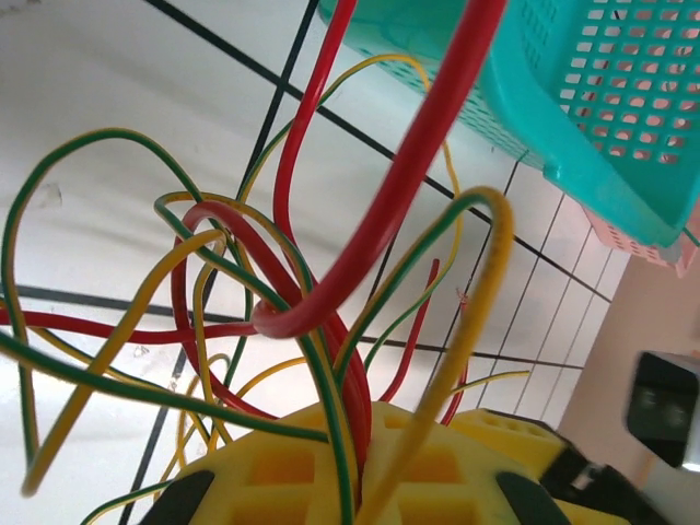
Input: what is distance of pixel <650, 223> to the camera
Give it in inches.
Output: 8.1 in
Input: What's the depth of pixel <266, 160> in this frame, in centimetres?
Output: 17.8 cm
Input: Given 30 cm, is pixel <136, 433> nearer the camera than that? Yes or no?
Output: Yes
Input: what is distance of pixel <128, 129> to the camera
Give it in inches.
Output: 5.5 in
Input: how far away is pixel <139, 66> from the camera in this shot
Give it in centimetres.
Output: 13.8 cm
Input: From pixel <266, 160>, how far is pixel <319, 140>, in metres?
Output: 0.029 m
